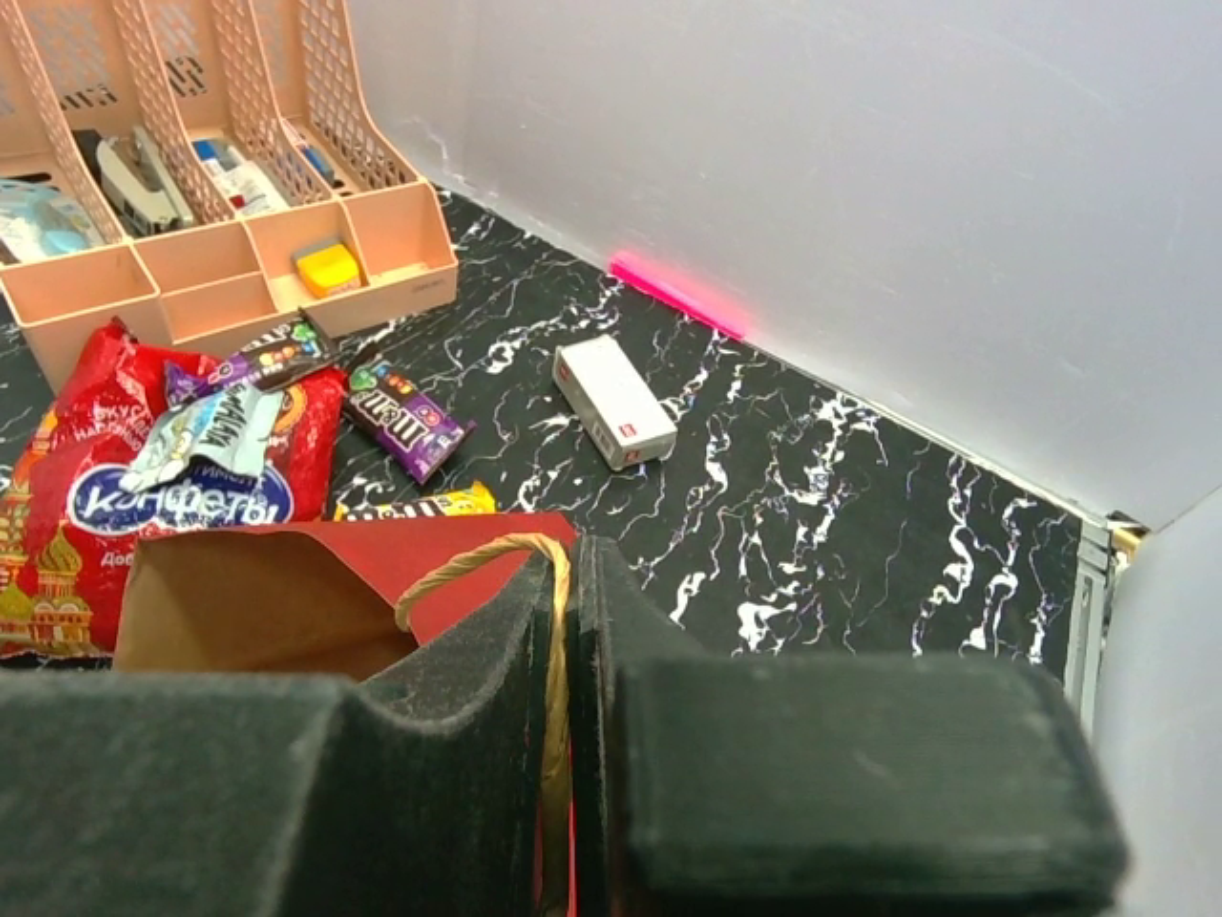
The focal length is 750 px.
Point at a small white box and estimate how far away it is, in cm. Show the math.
Location: (625, 421)
Edge pixels: (574, 344), (650, 457)
Size in pixels = √((650 − 574)² + (457 − 344)²) = 136 px
Actual size ≈ 12.0 cm
Distance = focal length × actual size / size in pixels = 750 × 12.0 / 136 = 66.2 cm
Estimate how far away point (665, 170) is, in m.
0.710
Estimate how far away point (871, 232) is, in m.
0.657
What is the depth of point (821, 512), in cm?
63.2
